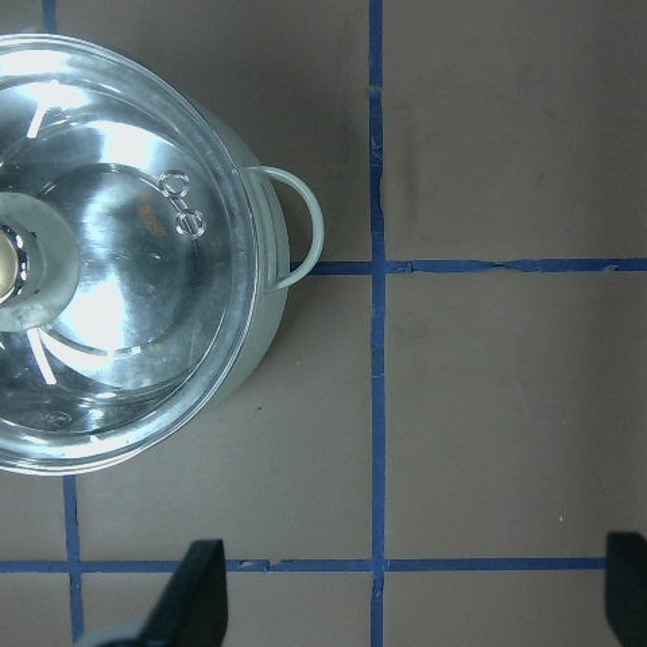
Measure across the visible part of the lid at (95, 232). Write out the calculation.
Physical span ≈ 22.9 cm
Edge pixels: (95, 46), (95, 467)
Span in the image = 467 - 46 = 421 px
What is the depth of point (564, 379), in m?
0.484
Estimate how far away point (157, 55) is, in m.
0.463
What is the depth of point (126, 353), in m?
0.419
